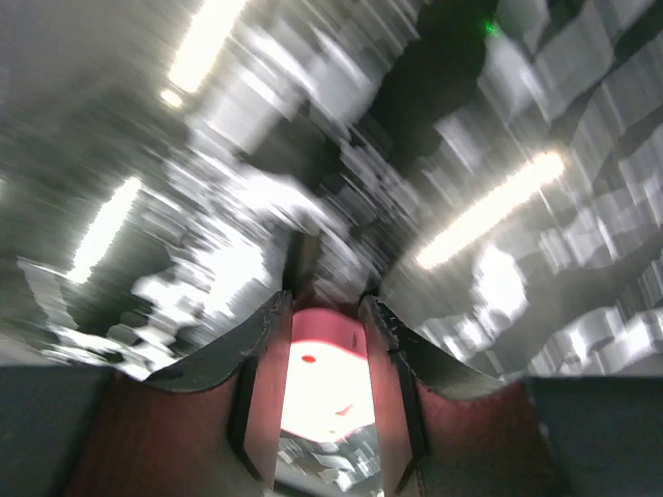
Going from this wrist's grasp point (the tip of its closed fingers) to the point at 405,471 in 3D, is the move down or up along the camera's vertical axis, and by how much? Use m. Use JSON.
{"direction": "down", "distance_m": 0.026}

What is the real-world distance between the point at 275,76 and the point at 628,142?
0.310 ft

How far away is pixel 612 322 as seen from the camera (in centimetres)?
14.6

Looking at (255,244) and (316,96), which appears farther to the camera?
(255,244)

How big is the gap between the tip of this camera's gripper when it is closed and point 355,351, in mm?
20

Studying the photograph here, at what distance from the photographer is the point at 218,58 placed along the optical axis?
4.02 inches

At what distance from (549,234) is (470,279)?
29 millimetres

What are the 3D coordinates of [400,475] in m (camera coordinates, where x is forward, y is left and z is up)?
(0.088, -0.015, -0.049)

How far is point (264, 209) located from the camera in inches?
5.11

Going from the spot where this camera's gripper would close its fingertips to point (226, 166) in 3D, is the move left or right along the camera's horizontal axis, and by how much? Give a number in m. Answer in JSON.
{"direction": "left", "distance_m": 0.030}

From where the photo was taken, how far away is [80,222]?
5.51 inches

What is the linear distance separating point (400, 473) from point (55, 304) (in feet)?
0.52

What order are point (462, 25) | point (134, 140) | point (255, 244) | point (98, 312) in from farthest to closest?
1. point (98, 312)
2. point (255, 244)
3. point (134, 140)
4. point (462, 25)

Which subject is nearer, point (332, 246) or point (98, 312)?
point (332, 246)

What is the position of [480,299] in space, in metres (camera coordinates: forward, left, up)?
(0.145, -0.053, -0.017)

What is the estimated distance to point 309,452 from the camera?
23.2 centimetres

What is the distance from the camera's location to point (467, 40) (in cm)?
9.5

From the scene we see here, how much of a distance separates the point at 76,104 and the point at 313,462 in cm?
21.7

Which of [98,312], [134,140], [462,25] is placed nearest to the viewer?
[462,25]

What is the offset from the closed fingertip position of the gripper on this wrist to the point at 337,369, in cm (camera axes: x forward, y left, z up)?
(0.4, -0.3, -2.5)

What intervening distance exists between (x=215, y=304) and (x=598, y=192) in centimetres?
13.6

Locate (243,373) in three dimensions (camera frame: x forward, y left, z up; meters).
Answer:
(0.086, 0.019, -0.026)

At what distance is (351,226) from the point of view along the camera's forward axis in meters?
0.13

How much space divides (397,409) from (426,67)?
0.270 ft

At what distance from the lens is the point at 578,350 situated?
157 mm

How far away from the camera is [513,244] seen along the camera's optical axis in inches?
5.09

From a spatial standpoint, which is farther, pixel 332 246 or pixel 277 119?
pixel 332 246
